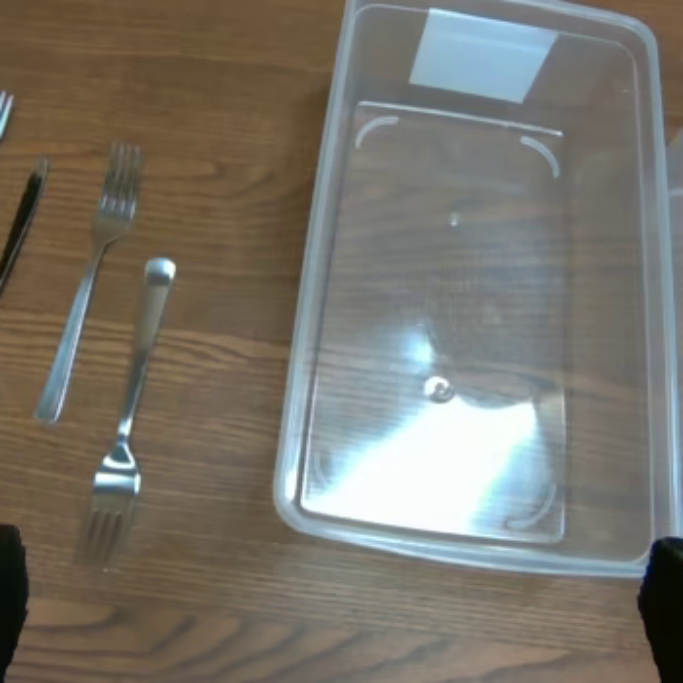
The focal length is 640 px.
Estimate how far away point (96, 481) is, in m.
0.36
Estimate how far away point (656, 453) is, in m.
0.31
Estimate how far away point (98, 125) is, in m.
0.43
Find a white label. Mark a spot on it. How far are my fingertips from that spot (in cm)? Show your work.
Where the fingertips would meet: at (331, 558), depth ≈ 9.5 cm
White label: at (481, 55), depth ≈ 40.7 cm
Forward = object depth - fingertip depth = 40.7 - 9.5 = 31.2 cm
Right of the fingertips ≈ 9.3 cm
Down from the fingertips ≈ -21.3 cm
Total distance = sqrt(forward^2 + right^2 + down^2) = sqrt(31.2^2 + 9.3^2 + (-21.3)^2) = 38.9 cm
